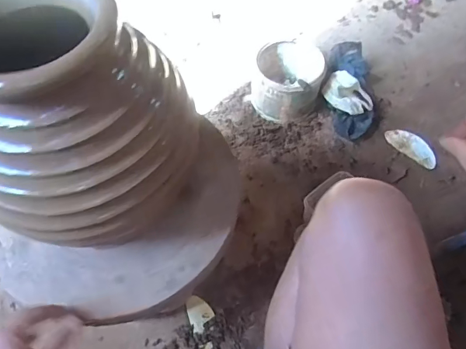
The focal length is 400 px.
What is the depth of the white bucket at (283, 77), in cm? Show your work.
Edge pixels: (287, 41), (287, 121)
True size parallel to the image plane ≈ 21.2 cm
Apparent size = 121 - 41 = 80 px
Distance from the camera = focal length · true size / apparent size = 400 · 21.2 / 80 = 106.0 cm
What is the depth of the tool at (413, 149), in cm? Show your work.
Edge pixels: (385, 132), (436, 164)
True size parallel to the image plane ≈ 15.5 cm
Apparent size = √((436 - 385)² + (164 - 132)²) = 60 px
Distance from the camera = focal length · true size / apparent size = 400 · 15.5 / 60 = 103.3 cm
